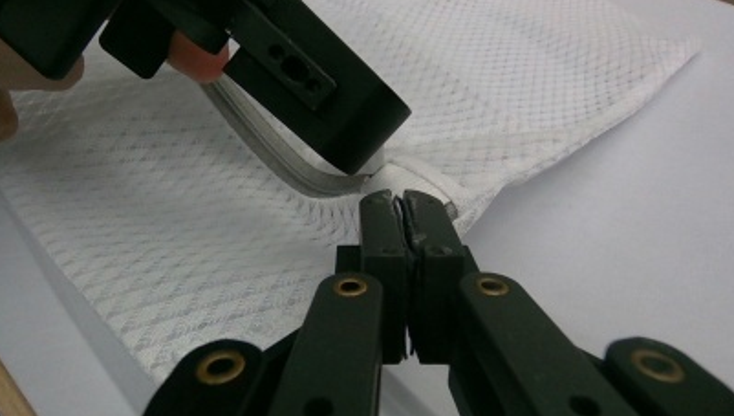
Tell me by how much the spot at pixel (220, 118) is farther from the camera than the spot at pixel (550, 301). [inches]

Approximately 1.4 inches.

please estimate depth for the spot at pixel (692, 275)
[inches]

Somewhere near 6.2 inches.

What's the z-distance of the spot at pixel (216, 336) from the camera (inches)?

The spot at pixel (216, 336) sits about 4.4 inches away.

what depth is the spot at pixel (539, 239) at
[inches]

Roughly 6.4 inches.

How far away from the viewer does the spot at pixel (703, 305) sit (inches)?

I'd say 5.9 inches.

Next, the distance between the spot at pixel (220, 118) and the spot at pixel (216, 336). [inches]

About 4.2 inches, straight-line.

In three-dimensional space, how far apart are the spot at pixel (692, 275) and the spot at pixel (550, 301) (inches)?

The distance is about 2.6 inches.

